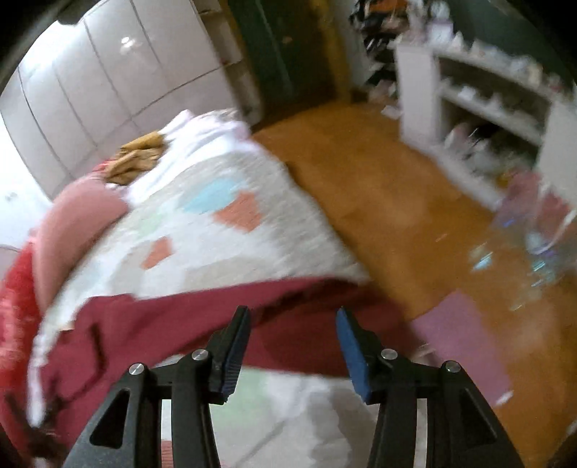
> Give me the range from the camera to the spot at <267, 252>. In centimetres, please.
About 23.8 cm.
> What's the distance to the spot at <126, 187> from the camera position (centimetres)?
About 60.1 cm.
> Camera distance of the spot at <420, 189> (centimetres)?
About 93.9 cm.
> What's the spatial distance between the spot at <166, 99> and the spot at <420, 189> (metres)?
About 1.935 m.
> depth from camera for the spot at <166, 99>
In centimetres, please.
About 127.2 cm.
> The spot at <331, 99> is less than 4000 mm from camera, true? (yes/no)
Yes.
